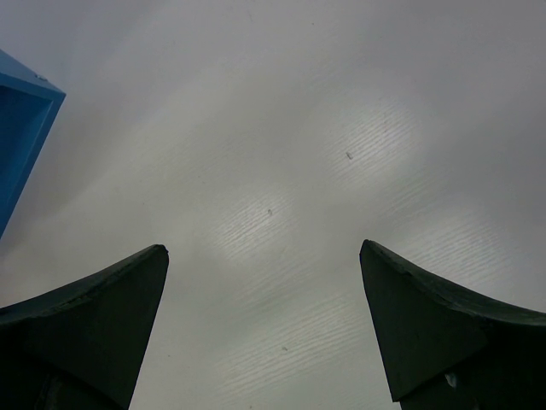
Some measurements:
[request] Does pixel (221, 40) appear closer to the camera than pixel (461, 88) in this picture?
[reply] no
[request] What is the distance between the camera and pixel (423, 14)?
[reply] approximately 29.0 cm
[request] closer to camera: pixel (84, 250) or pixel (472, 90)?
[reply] pixel (472, 90)
